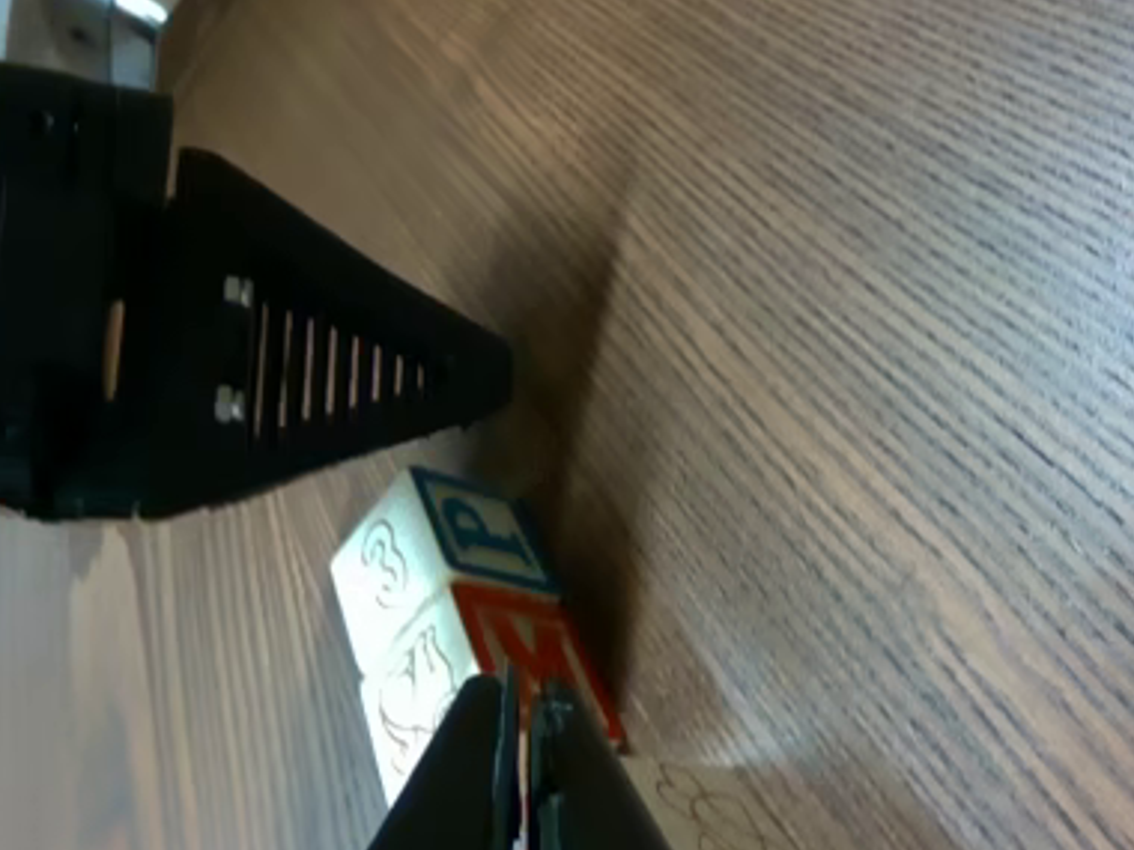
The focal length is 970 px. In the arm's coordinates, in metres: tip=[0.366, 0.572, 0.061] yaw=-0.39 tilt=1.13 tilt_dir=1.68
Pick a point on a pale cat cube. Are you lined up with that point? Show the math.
Pale cat cube: pixel (443, 535)
Where the gripper would land if lowered vertically: (864, 769)
Error right in the picture ≈ -0.063 m
Error up in the picture ≈ 0.043 m
Picture right, in the arm's axes = (cos(yaw), sin(yaw)) = (cos(-0.39), sin(-0.39)) = (0.925, -0.380)
Picture up, in the arm's axes = (-sin(yaw), cos(yaw)) = (0.380, 0.925)
Move = error right * picture right + error up * picture up = -0.063 * (0.925, -0.380) + 0.043 * (0.380, 0.925) = (-0.042, 0.064) m
Target = tip + move = (0.366, 0.572) + (-0.042, 0.064) = (0.324, 0.636) m
Distance to move = sqrt((-0.042)^2 + 0.064^2) = 0.077 m
Lined up (within 0.02 m)? 0.077 >= 0.02, so no
